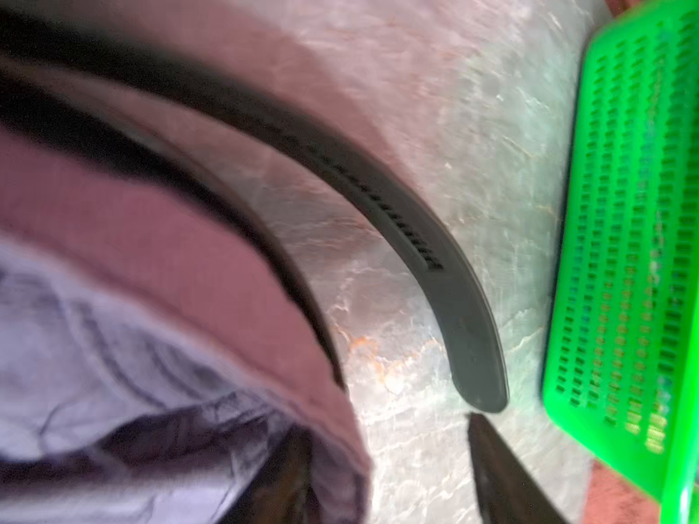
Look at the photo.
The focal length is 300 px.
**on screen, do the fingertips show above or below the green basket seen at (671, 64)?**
Below

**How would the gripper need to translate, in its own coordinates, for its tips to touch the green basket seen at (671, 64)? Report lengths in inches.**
Right by 6.3 inches / up by 4.2 inches / forward by 5.6 inches

